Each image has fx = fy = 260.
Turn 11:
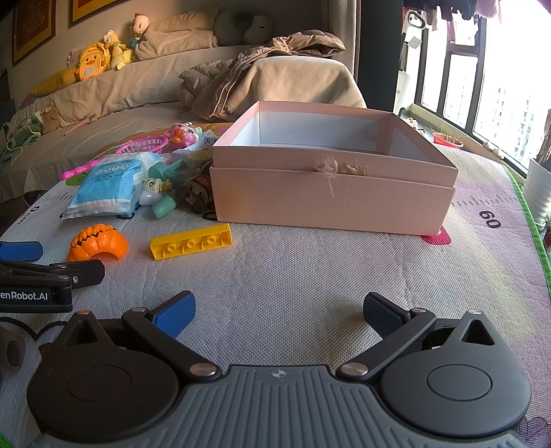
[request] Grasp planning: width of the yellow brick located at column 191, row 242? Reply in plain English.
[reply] I'd say 17 millimetres.
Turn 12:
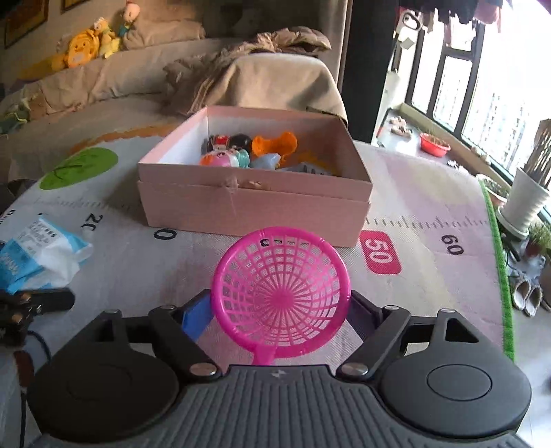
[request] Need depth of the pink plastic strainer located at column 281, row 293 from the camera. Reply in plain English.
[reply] Maybe 128 millimetres.
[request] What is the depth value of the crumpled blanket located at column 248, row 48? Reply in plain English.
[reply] 609 millimetres or so.
